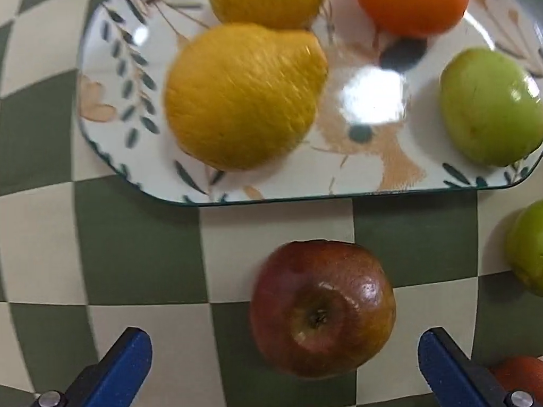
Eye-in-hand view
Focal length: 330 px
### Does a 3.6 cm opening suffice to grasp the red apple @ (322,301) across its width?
no

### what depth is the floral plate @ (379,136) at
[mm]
153 mm

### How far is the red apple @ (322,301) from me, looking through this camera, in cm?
11.5 cm

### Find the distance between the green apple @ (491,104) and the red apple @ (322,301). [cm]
10.9 cm

